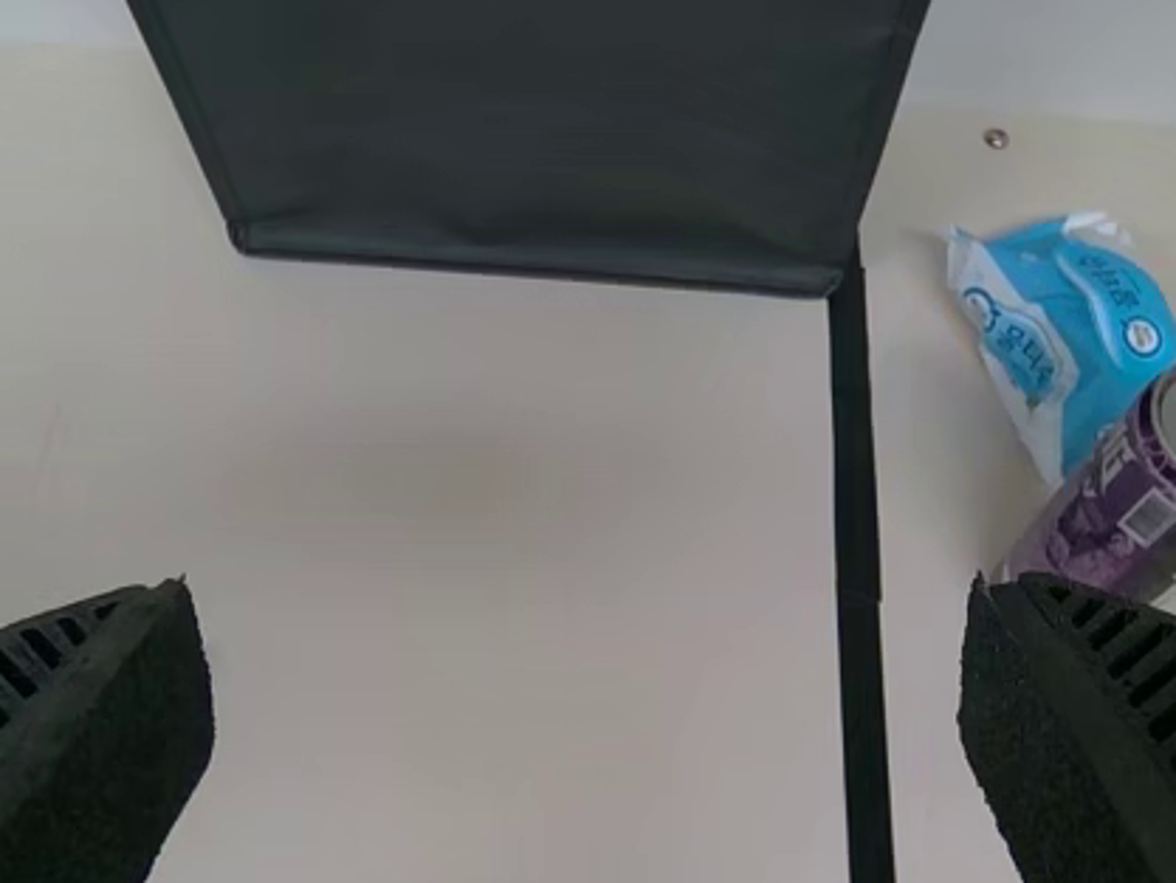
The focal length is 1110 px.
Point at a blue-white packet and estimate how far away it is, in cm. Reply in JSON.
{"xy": [1073, 325], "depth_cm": 47.2}
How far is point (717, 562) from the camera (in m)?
0.471
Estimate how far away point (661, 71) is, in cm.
42.1
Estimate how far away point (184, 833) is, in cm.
40.8
